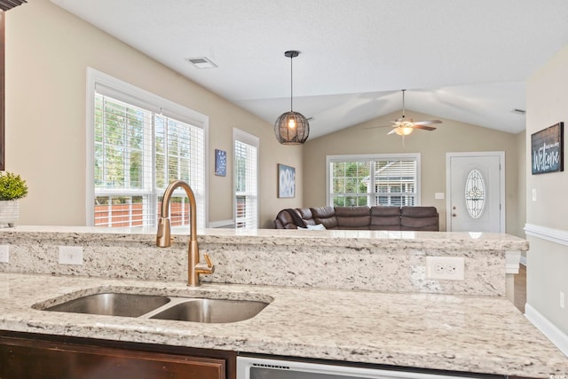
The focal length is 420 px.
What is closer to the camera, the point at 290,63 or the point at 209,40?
the point at 209,40

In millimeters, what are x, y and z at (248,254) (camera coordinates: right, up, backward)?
(-130, -240, -1550)

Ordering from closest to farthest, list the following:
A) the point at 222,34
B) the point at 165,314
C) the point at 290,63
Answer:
the point at 165,314 < the point at 222,34 < the point at 290,63

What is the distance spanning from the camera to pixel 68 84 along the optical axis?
106 inches

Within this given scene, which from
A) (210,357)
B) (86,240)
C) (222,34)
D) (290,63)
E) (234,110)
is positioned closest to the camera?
(210,357)

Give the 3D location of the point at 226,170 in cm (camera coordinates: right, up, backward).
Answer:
(-69, 22, -504)

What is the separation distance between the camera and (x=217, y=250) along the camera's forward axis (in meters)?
1.58

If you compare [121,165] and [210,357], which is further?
[121,165]

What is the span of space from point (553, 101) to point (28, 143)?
3.82 metres

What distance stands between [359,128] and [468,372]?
7.99 meters

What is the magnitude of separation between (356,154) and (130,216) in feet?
19.8

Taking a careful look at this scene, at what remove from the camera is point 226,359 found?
1012 millimetres

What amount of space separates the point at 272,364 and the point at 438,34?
2.75 meters

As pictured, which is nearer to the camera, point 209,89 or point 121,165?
point 121,165

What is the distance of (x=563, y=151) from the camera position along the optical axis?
315cm

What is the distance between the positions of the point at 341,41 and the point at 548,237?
2305 millimetres

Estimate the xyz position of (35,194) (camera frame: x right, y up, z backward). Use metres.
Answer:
(-1.46, -0.03, -2.45)

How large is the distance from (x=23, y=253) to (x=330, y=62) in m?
2.79

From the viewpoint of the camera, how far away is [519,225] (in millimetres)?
7539

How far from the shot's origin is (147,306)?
1527 mm

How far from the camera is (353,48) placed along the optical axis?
331 cm

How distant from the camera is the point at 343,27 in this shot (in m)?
2.88

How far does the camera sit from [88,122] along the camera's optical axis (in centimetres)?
284
